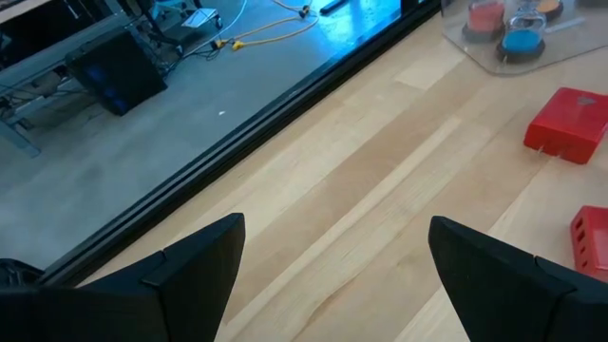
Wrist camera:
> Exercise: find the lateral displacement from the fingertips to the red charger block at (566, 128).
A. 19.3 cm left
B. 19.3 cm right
B
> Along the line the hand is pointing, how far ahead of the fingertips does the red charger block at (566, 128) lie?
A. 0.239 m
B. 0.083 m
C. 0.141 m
C
